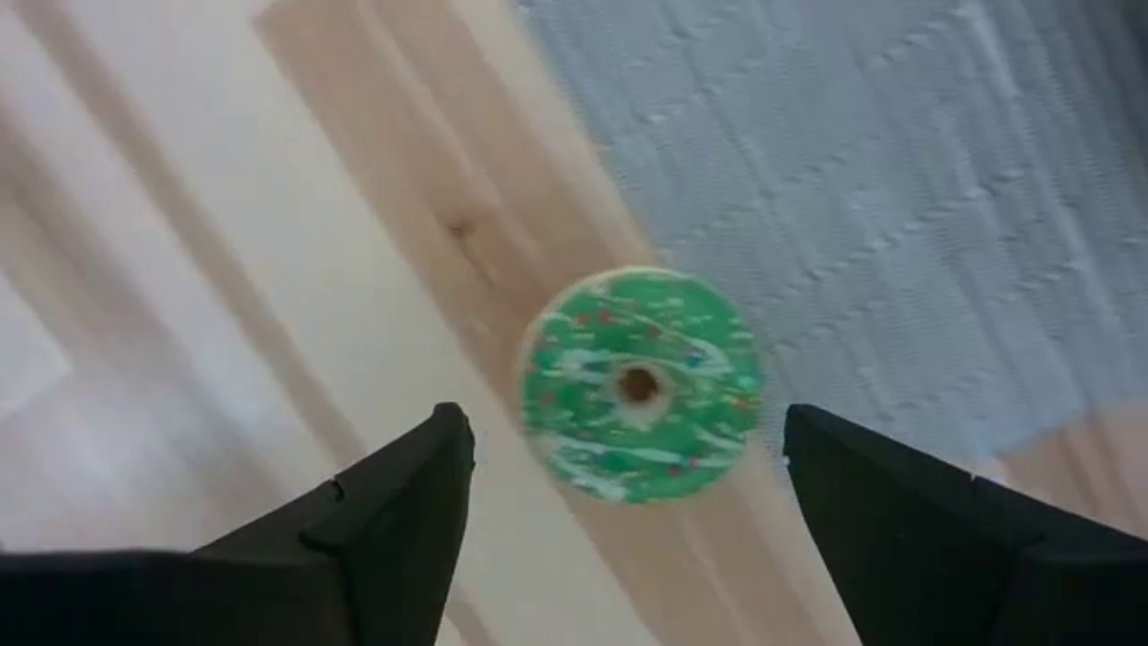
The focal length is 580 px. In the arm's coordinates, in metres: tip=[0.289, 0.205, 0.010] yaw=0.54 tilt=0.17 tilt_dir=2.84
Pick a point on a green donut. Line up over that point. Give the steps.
Green donut: at (641, 381)
Going straight down, the gripper lands at: (633, 417)
Error right in the image: about 0.001 m
Error up in the image: about 0.006 m
Image right, in the arm's axes = (cos(yaw), sin(yaw)) = (cos(0.54), sin(0.54)) = (0.858, 0.514)
Image up, in the arm's axes = (-sin(yaw), cos(yaw)) = (-0.514, 0.858)
Move = error right * image right + error up * image up = 0.001 * (0.858, 0.514) + 0.006 * (-0.514, 0.858) = (-0.002, 0.006) m
New position = tip + move = (0.289, 0.205) + (-0.002, 0.006) = (0.287, 0.211) m
Distance to move = sqrt((-0.002)^2 + 0.006^2) = 0.006 m
Lined up already (within 0.02 m)? 0.006 < 0.02, so yes
